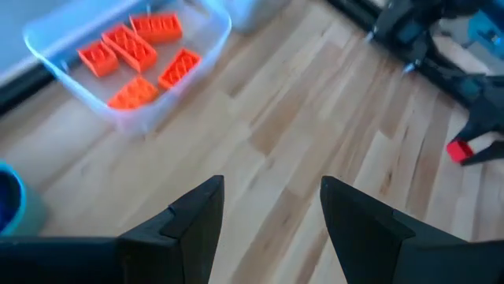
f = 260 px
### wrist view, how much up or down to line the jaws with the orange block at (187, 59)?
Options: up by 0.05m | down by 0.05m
up by 0.05m

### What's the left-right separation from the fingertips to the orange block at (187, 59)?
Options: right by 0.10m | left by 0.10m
left by 0.10m

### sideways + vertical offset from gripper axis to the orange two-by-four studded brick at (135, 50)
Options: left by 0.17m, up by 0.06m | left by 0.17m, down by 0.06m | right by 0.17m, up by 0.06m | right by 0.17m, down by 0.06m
left by 0.17m, up by 0.06m

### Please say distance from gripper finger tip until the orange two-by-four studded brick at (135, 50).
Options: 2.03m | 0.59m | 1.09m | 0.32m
0.32m

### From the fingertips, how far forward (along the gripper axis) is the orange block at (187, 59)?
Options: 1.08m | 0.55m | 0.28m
0.28m

